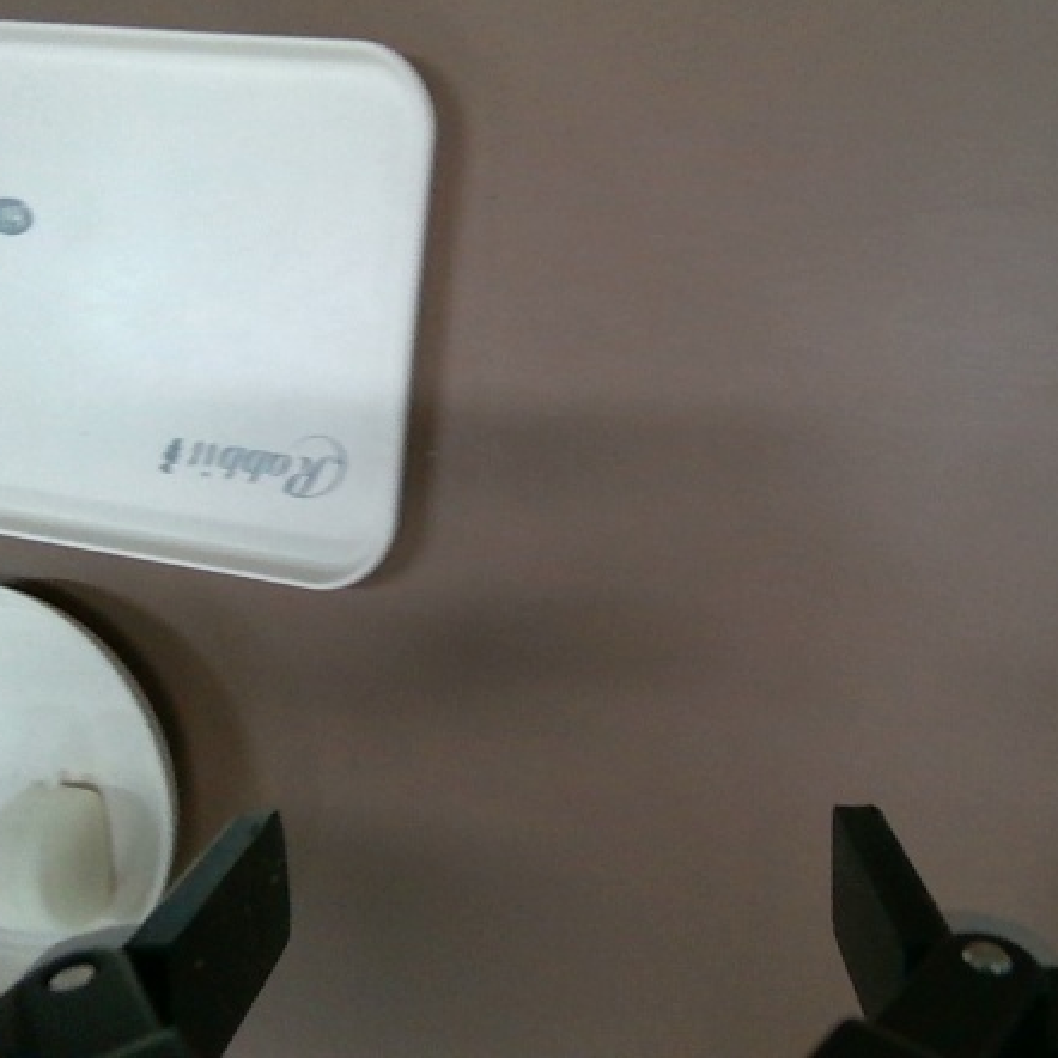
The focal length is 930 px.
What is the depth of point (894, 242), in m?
0.339
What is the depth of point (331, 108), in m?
0.372
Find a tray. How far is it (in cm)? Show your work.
Pixel: (140, 242)
Edge pixels: (114, 552), (143, 31)
Span in pixels = √((143 - 114)² + (552 - 31)²) = 522 px
True span ≈ 22.3 cm
Depth = focal length × true span / span in pixels = 930 × 22.3 / 522 = 39.7 cm
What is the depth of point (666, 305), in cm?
35.8
